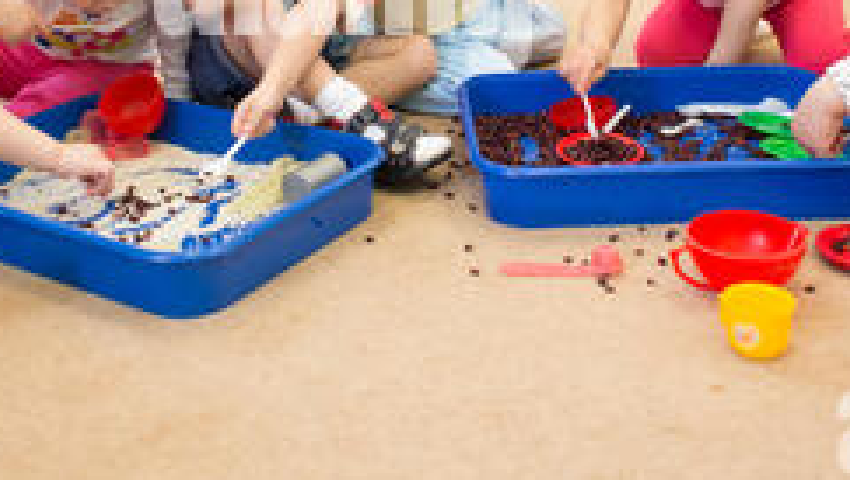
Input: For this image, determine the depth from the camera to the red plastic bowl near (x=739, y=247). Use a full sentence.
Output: The red plastic bowl near (x=739, y=247) sits 1.7 metres from the camera.
